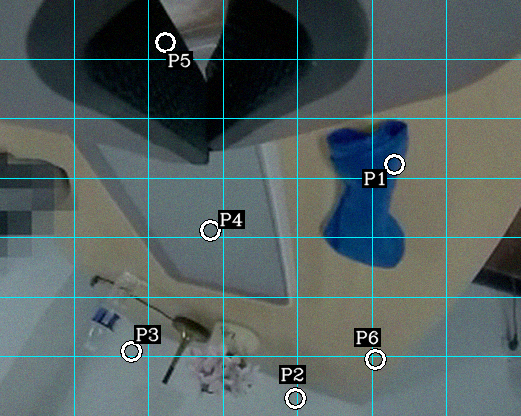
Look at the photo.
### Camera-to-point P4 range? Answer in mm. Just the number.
409

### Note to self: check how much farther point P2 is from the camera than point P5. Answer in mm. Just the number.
741

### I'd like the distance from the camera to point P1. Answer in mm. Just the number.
230

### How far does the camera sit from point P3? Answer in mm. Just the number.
1034

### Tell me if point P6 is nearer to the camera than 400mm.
no

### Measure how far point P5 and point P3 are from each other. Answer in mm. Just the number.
1275

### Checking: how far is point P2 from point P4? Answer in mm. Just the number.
783

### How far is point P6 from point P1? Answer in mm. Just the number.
470

